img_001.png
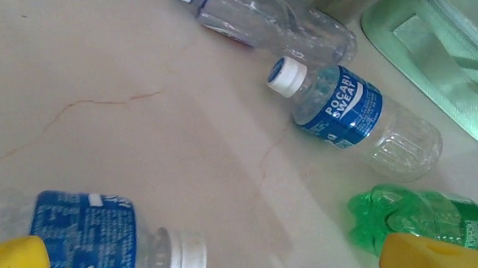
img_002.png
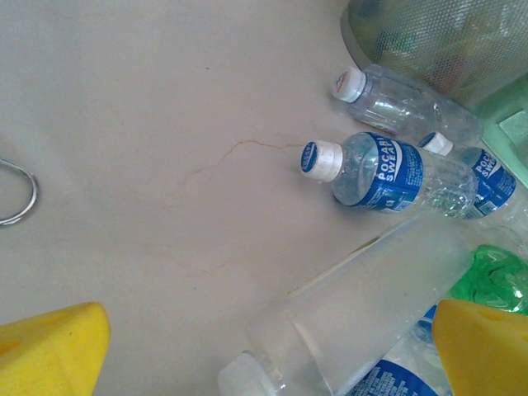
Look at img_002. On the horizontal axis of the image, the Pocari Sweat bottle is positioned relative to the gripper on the right.
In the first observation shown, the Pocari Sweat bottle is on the right.
